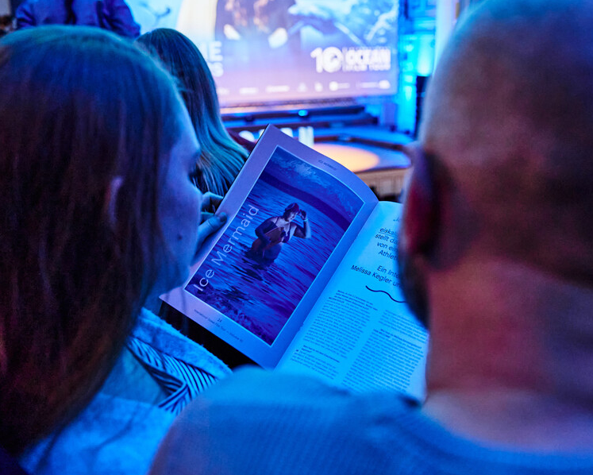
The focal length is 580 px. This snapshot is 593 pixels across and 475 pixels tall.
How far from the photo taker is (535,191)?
29cm

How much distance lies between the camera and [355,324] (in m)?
0.71

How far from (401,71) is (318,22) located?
1079 mm

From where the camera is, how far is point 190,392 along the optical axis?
1.96 ft

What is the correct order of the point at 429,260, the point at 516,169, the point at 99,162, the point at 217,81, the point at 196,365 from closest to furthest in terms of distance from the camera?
the point at 516,169
the point at 429,260
the point at 99,162
the point at 196,365
the point at 217,81

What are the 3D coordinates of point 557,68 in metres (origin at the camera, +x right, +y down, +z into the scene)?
(0.12, -0.08, 0.27)

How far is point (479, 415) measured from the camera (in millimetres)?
305

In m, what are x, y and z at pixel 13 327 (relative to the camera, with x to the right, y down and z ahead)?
(-0.24, 0.08, 0.48)

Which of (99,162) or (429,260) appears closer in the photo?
(429,260)

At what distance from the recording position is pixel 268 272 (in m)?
0.77

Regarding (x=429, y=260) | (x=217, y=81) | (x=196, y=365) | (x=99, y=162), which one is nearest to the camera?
(x=429, y=260)

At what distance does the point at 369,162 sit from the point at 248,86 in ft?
4.02

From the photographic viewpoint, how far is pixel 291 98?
14.0 feet

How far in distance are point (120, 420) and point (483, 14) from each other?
0.43m

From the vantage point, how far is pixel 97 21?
87.4 inches

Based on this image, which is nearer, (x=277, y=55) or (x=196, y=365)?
(x=196, y=365)

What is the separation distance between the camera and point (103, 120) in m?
0.47

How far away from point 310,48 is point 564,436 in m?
4.22

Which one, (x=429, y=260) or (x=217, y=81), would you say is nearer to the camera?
(x=429, y=260)

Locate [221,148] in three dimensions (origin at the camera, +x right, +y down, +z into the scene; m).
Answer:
(-0.18, -0.21, 1.34)

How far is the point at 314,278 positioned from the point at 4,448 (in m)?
0.41

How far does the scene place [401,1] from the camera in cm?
459

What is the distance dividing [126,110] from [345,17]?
4.15 m
